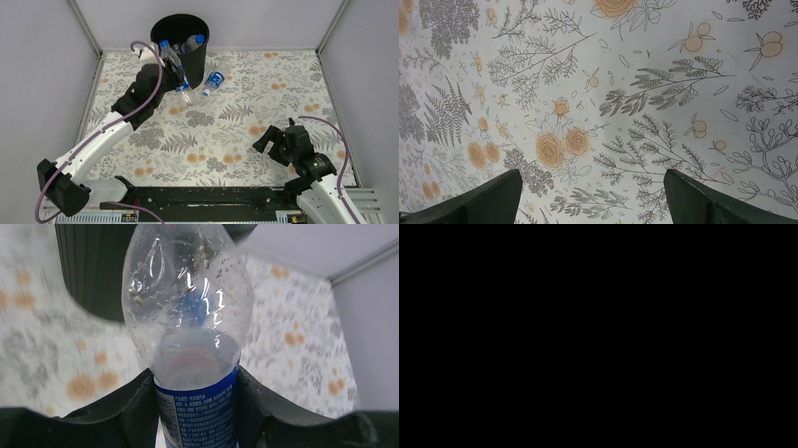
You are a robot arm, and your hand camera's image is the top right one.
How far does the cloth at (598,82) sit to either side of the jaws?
right 0.6 cm
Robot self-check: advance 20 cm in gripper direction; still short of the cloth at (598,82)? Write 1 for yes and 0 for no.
0
